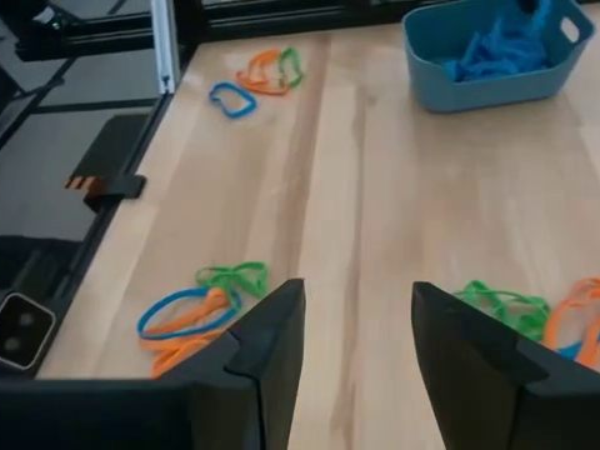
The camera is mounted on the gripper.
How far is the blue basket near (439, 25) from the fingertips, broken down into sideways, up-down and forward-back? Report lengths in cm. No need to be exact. right: 11 cm / up: 10 cm / forward: 36 cm
